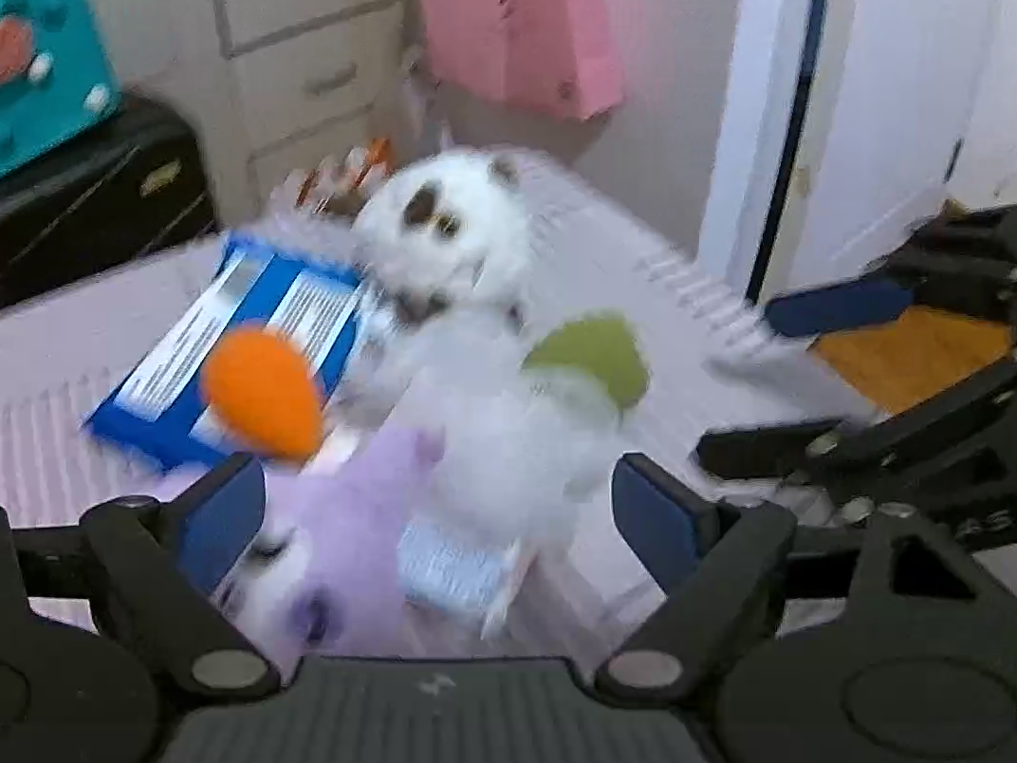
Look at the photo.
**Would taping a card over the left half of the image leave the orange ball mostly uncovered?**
no

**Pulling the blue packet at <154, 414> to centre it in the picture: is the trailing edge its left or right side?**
left

